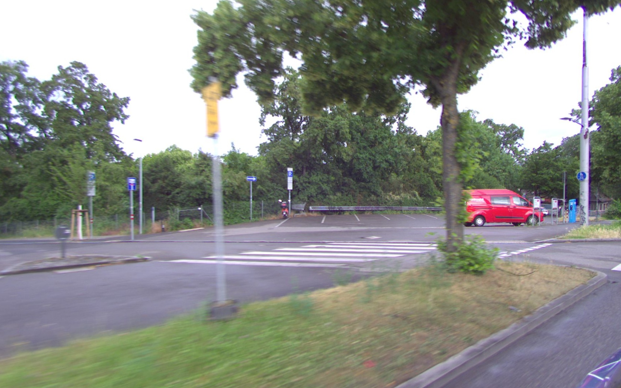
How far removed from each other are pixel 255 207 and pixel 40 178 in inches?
809

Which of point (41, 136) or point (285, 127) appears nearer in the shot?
point (285, 127)

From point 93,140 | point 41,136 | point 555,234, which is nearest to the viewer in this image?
point 555,234

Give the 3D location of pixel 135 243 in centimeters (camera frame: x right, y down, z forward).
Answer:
(-799, 217, 1632)

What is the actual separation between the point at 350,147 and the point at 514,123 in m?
52.8

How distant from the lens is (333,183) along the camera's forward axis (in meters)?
32.2

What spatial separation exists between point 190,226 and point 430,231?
19.3 metres

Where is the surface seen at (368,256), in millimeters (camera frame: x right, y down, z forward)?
(1712, 1760, 10355)

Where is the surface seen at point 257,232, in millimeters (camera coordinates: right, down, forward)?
(-2603, 1852, 17638)

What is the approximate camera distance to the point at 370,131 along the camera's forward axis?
3187cm

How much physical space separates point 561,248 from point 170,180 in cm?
2198

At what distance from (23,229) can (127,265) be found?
89.6ft

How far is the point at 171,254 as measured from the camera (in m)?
11.5

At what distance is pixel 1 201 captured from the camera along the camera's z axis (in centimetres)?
3485

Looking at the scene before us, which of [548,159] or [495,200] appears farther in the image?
[548,159]

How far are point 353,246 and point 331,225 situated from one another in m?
8.07

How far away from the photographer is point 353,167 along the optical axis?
36180mm

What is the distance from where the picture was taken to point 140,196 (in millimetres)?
24944

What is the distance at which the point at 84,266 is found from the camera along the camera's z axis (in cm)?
895

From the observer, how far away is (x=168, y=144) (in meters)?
75.4

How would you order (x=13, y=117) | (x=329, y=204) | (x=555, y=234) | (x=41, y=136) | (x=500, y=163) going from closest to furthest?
(x=555, y=234)
(x=329, y=204)
(x=13, y=117)
(x=41, y=136)
(x=500, y=163)

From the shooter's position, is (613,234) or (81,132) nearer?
(613,234)

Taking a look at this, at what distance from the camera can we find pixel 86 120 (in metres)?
33.4
